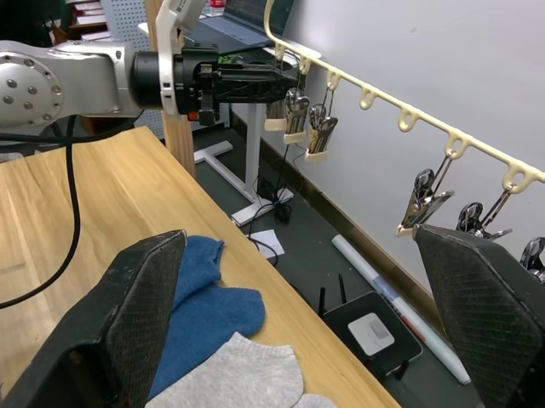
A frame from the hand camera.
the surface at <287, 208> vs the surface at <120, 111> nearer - The surface at <120, 111>.
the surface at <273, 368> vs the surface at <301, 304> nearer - The surface at <273, 368>.
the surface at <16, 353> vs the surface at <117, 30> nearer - The surface at <16, 353>.
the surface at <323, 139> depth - 32 cm.
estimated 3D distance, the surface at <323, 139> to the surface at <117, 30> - 120 cm.
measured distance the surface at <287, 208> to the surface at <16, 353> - 109 cm.
